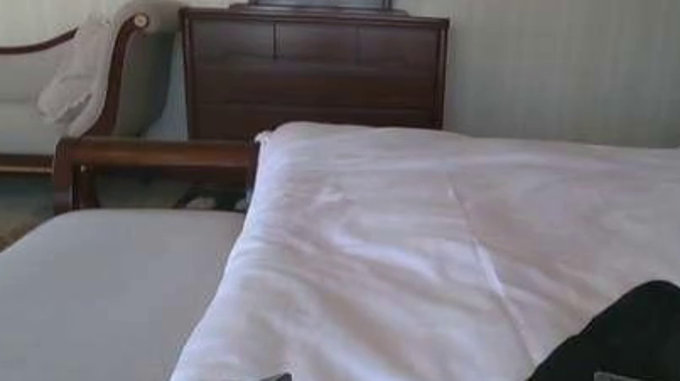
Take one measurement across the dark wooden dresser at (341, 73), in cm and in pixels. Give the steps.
Physical span ≈ 112.2 cm
Endpoints: (186, 73), (444, 73)
Apparent span = 444 - 186 = 258 px
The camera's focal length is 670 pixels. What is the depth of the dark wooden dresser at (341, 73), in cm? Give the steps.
Depth = focal length × physical span / apparent span = 670 × 112.2 / 258 = 291.4 cm
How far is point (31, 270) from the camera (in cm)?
112.8
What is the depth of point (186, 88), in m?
2.877
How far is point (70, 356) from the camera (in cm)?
86.3
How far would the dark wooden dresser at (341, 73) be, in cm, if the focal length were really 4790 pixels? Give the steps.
Depth = focal length × physical span / apparent span = 4790 × 112.2 / 258 = 2083.1 cm
